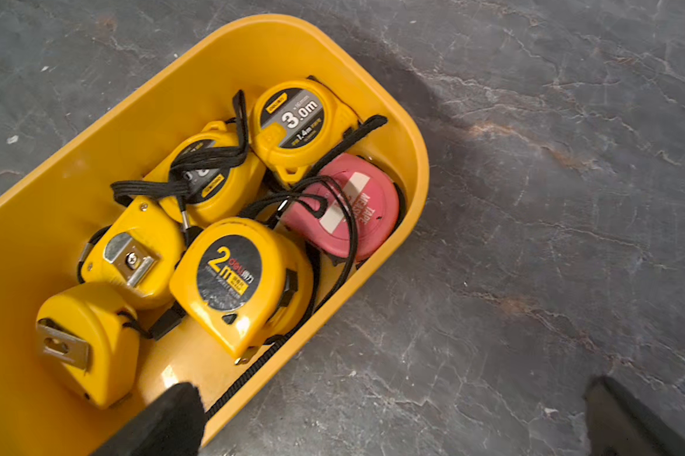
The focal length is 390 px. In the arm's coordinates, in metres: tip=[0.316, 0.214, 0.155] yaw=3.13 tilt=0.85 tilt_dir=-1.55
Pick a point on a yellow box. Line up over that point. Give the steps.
Yellow box: at (26, 428)
Spot straight below the gripper: (400, 382)
Error right in the image ≈ -0.180 m
Error up in the image ≈ -0.020 m
Image right, in the arm's axes = (cos(yaw), sin(yaw)) = (cos(3.13), sin(3.13)) = (-1.000, 0.012)
Image up, in the arm's axes = (-sin(yaw), cos(yaw)) = (-0.012, -1.000)
Move = error right × image right + error up × image up = -0.180 × (-1.000, 0.012) + (-0.020) × (-0.012, -1.000) = (0.180, 0.018) m
Target = tip + move = (0.316, 0.214) + (0.180, 0.018) = (0.496, 0.232) m
Length of the move = √(0.180² + 0.018²) = 0.181 m
Already lined up (within 0.02 m)? 0.181 ≥ 0.02, so no
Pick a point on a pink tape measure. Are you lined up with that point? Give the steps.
Pink tape measure: at (364, 182)
Spot straight below the gripper: (400, 382)
Error right in the image ≈ -0.021 m
Error up in the image ≈ 0.106 m
Image right, in the arm's axes = (cos(yaw), sin(yaw)) = (cos(3.13), sin(3.13)) = (-1.000, 0.012)
Image up, in the arm's axes = (-sin(yaw), cos(yaw)) = (-0.012, -1.000)
Move = error right × image right + error up × image up = -0.021 × (-1.000, 0.012) + 0.106 × (-0.012, -1.000) = (0.020, -0.106) m
Target = tip + move = (0.316, 0.214) + (0.020, -0.106) = (0.336, 0.108) m
Length of the move = √(0.020² + (-0.106)²) = 0.108 m
Lined up (within 0.02 m)? 0.108 ≥ 0.02, so no
